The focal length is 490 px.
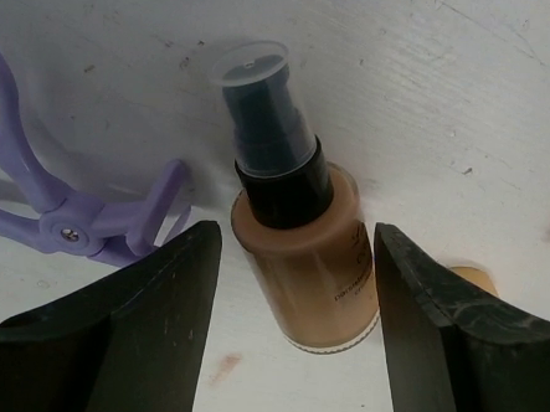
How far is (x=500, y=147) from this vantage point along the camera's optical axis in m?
0.146

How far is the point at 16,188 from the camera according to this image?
0.153 metres

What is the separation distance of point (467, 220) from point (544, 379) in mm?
134

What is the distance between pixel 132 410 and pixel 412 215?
0.368 ft

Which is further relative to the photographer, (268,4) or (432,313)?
(268,4)

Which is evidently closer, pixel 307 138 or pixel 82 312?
pixel 82 312

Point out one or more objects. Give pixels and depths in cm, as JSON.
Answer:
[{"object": "foundation bottle", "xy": [303, 271], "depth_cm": 12.3}]

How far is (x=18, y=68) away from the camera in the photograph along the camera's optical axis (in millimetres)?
127

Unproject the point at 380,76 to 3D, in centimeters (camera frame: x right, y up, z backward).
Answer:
(2.9, 3.5, -12.9)

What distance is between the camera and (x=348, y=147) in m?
0.145

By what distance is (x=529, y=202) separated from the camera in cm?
16.2

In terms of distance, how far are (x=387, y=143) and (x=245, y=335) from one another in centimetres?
11.1

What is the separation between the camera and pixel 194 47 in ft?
0.404

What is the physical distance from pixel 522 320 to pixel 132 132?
0.111m

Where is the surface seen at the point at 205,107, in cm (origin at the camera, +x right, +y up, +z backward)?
(-1.9, 2.7, -13.5)

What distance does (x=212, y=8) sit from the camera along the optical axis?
0.116m

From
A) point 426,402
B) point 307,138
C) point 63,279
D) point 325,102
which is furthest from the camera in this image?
point 63,279

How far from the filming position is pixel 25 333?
6.8cm
